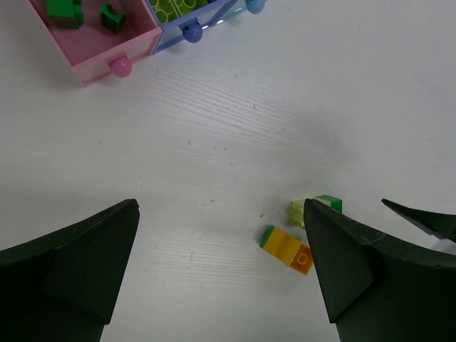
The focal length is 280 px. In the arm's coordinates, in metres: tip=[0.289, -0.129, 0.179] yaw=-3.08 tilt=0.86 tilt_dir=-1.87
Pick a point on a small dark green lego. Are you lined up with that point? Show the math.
Small dark green lego: at (65, 13)
Spot straight below the gripper: (167, 175)
Gap right in the image ≈ -0.084 m
Gap up in the image ≈ 0.139 m
Image right, in the arm's axes = (cos(yaw), sin(yaw)) = (cos(-3.08), sin(-3.08)) = (-0.998, -0.062)
Image up, in the arm's axes = (-sin(yaw), cos(yaw)) = (0.062, -0.998)
Move = gap right * image right + gap up * image up = -0.084 * (-0.998, -0.062) + 0.139 * (0.062, -0.998) = (0.092, -0.134) m
New position = tip + move = (0.289, -0.129) + (0.092, -0.134) = (0.381, -0.263) m
Distance to move = sqrt(0.092^2 + (-0.134)^2) = 0.163 m
Lined up (within 0.02 m)? 0.163 >= 0.02, so no
